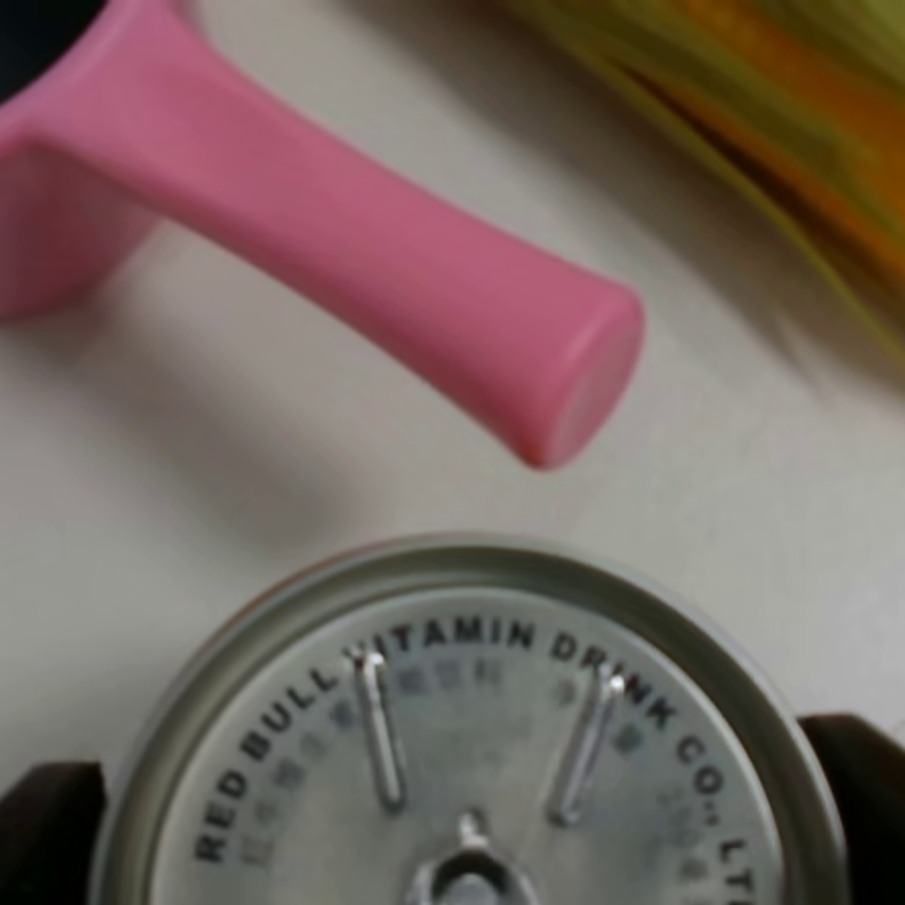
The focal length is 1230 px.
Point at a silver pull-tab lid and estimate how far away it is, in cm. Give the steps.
Position in the image: (467, 793)
Edge pixels: (135, 757), (814, 757)
Apparent span = 814 − 135 = 679 px
Physical span ≈ 5.4 cm
Depth = focal length × physical span / apparent span = 1230 × 5.4 / 679 = 9.8 cm
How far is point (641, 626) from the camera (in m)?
0.102
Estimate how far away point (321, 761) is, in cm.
9.9
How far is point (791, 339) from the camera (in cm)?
18.4
